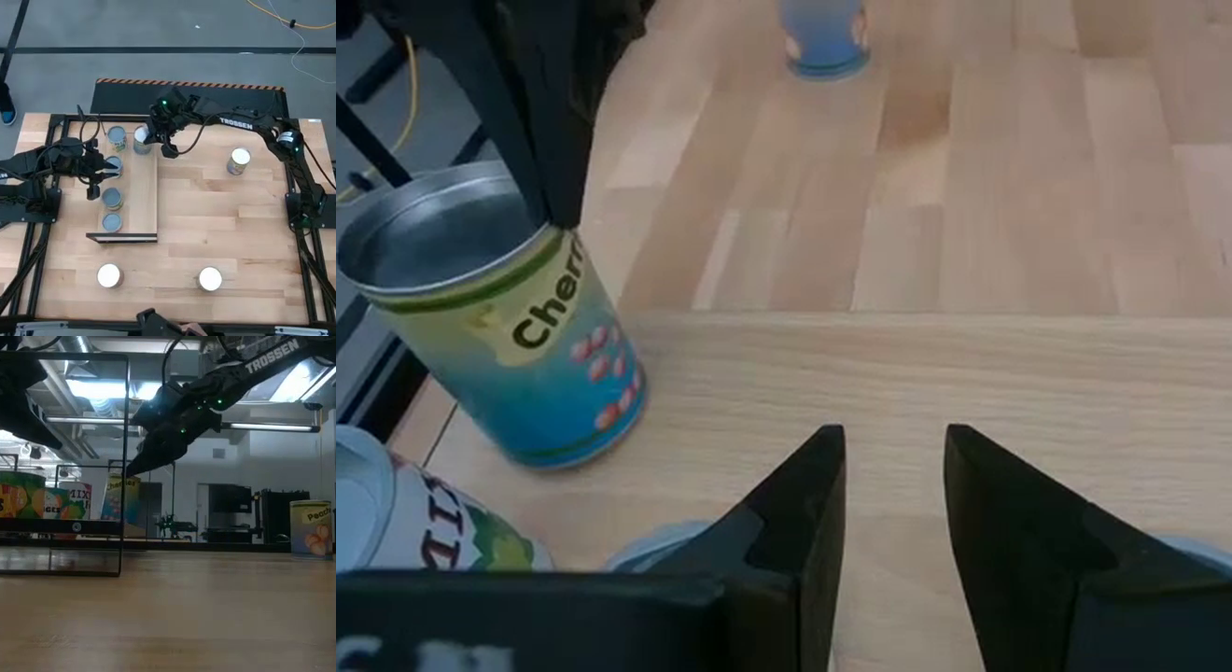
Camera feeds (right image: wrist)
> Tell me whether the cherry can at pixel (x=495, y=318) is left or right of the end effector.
left
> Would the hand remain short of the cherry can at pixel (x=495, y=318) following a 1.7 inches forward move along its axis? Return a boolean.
true
